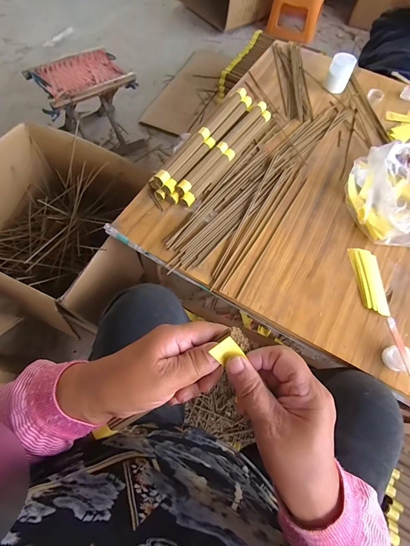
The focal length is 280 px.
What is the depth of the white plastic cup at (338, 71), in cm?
70.0
